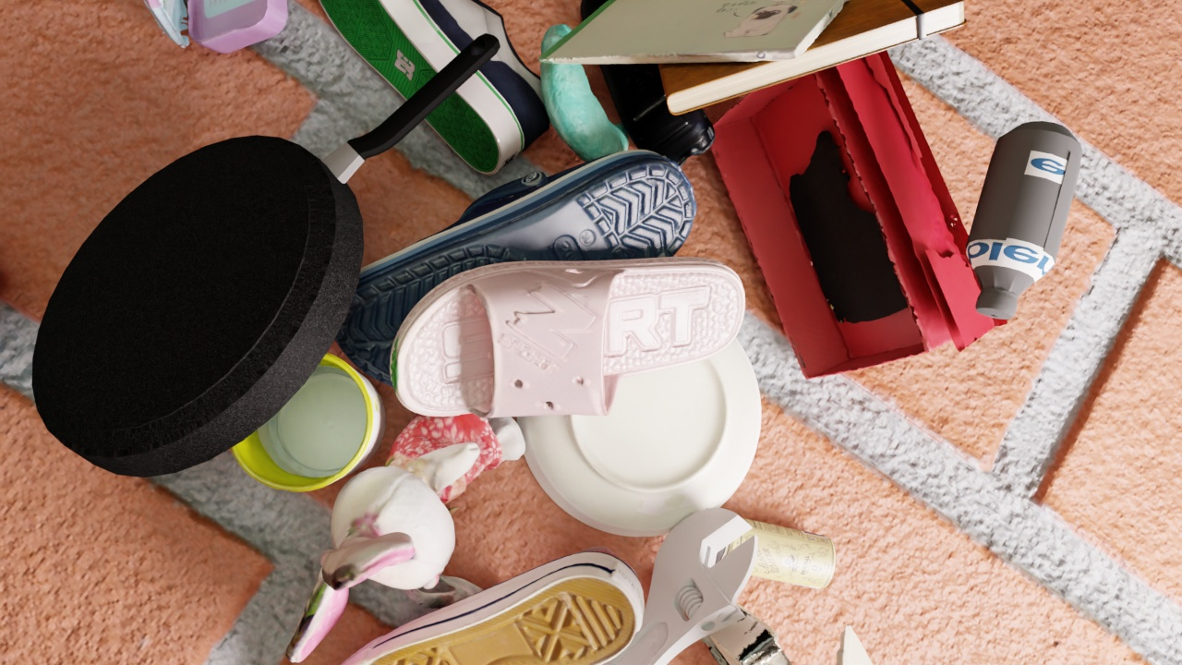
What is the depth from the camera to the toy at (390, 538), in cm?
52.9
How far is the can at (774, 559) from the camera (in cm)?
60.4
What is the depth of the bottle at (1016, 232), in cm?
47.7
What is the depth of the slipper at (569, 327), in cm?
52.7
